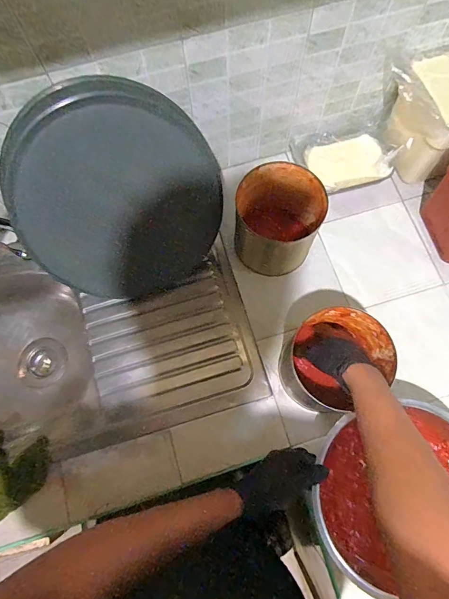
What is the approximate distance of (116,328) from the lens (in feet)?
2.294

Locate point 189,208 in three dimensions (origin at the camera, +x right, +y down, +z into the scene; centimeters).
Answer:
(-6.7, -17.3, 69.4)

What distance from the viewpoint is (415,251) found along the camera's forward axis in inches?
29.65

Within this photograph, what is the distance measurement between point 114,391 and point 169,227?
1.076 ft

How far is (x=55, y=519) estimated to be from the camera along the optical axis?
2.008ft

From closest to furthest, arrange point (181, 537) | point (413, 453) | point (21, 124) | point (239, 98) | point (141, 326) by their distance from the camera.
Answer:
point (413, 453) → point (181, 537) → point (21, 124) → point (239, 98) → point (141, 326)

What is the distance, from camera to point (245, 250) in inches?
28.24

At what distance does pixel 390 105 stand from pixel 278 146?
0.242 m

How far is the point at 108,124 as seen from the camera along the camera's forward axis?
57.6 centimetres

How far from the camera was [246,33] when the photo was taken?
0.541 metres

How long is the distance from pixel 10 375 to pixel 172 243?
0.485m

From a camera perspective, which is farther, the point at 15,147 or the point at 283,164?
the point at 283,164

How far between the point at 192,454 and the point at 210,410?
84mm

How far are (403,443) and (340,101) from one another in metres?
0.656

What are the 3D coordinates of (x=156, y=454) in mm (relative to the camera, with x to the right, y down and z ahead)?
(-124, 282, 649)

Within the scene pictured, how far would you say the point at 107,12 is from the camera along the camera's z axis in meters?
0.468

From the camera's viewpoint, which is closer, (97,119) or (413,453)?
(413,453)

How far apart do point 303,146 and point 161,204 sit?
0.356m

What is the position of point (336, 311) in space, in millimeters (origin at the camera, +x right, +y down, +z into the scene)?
(183, 20, 580)

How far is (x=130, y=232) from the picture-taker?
0.686 m

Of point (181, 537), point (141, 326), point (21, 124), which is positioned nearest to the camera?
point (181, 537)

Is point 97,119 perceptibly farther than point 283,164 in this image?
No

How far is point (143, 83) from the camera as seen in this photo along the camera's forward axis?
1.836 feet
